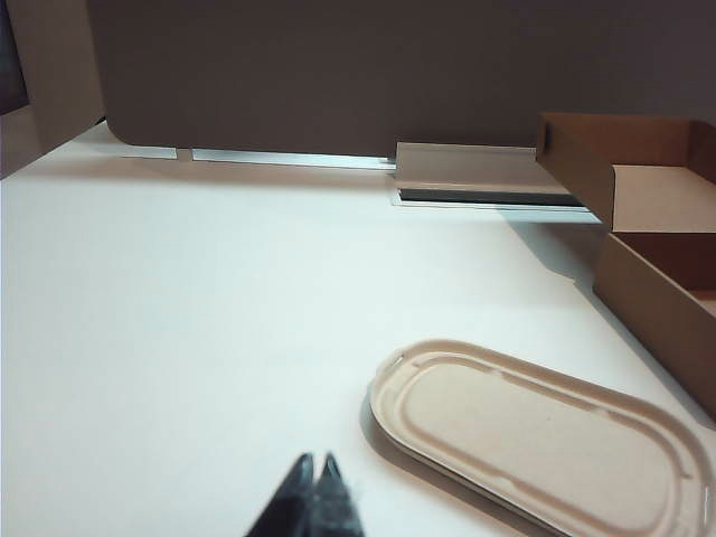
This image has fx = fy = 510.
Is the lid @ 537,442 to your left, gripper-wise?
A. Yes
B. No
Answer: B. No
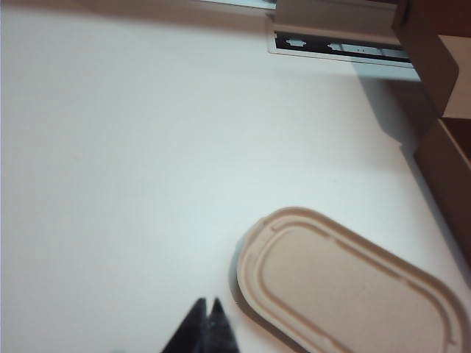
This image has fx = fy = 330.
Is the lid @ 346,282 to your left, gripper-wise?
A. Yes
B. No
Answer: B. No
